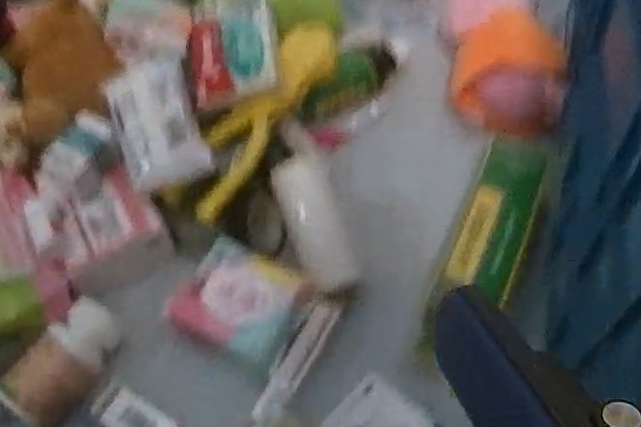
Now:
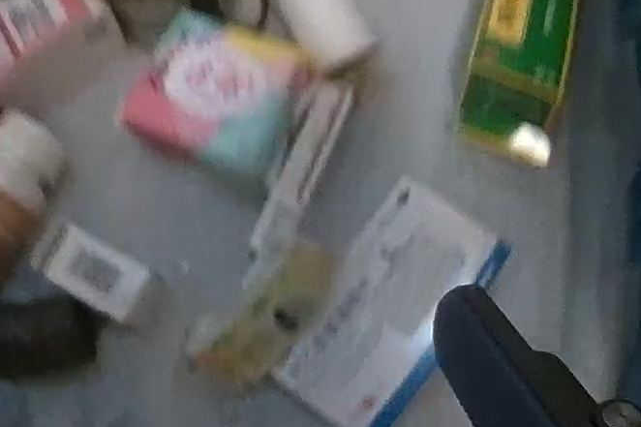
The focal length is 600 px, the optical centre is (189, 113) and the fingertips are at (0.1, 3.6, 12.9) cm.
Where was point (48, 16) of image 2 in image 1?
[118, 226]
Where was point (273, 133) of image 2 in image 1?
[277, 336]
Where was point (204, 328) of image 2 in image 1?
out of view
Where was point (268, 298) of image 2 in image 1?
out of view
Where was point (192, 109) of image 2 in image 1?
[219, 315]
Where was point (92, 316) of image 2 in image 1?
out of view
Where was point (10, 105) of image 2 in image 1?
[83, 291]
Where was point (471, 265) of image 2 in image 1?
out of view
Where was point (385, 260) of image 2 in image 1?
out of view
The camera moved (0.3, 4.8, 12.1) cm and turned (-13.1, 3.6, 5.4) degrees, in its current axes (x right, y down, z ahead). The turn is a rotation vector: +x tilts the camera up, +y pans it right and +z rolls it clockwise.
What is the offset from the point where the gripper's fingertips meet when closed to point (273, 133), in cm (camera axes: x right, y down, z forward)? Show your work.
Match in image 1: (277, 336)
Lens distortion: too large to triangulate
Depth ≈ 29.8 cm
Right of the camera = (x − centre x) × depth / focal length = (273 − 189) × 29.8 / 600 = 4.2 cm
Down from the camera = (y − centre y) × depth / focal length = (133 − 113) × 29.8 / 600 = 1.0 cm
From the fingertips = (right, down, depth) − fingertips = (4.2, 1.0, 29.8) − (0.1, 3.6, 12.9) = (4.1, -2.6, 16.9) cm
Between the fingers? no
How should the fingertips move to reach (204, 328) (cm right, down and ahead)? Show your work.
Match in image 1: out of view, so can't triangulate
Depth ≈ 24.6 cm
Right of the camera ≈ 0.6 cm
Down from the camera ≈ 9.2 cm
From the fingertips = (right, down, depth) − fingertips = (0.6, 9.2, 24.6) − (0.1, 3.6, 12.9) = (0.5, 5.6, 11.7) cm
Between the fingers? no
